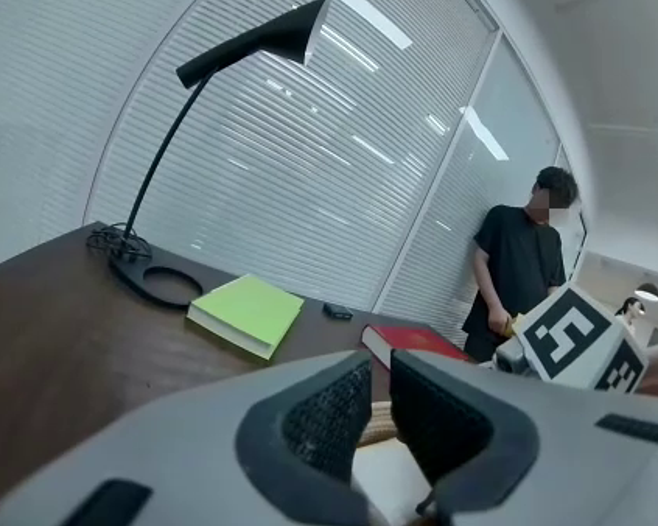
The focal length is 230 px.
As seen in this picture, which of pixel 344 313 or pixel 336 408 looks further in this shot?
pixel 344 313

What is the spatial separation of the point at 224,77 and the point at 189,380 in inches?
28.49

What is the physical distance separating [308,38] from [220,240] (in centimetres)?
56.9

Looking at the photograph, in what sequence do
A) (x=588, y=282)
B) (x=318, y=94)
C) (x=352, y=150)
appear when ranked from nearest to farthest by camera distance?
(x=318, y=94)
(x=352, y=150)
(x=588, y=282)

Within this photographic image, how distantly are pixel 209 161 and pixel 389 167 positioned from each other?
0.60 meters

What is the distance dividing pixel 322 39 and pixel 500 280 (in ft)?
4.06

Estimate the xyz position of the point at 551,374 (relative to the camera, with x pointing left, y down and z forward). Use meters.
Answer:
(-0.133, 0.075, 0.100)

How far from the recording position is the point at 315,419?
76mm

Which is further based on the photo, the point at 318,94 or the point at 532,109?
the point at 532,109

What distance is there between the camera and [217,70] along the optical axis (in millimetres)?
340

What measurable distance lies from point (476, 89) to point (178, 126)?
3.892 ft

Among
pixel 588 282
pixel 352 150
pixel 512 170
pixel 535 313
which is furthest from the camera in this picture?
pixel 588 282

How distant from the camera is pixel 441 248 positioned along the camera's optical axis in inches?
40.11

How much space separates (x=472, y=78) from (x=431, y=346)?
117.7 cm

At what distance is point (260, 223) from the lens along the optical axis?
2.360 ft

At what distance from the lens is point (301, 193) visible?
2.399ft

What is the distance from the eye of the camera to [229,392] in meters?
0.08

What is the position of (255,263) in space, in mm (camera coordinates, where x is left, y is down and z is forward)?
(231, 4, 752)

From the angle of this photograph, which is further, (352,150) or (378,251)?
(378,251)

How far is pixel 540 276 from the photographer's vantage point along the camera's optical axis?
85.9cm

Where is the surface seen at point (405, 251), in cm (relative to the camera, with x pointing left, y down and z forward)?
(-31.4, -4.6, 93.6)

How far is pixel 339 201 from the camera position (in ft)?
2.57

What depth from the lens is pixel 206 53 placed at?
1.034ft
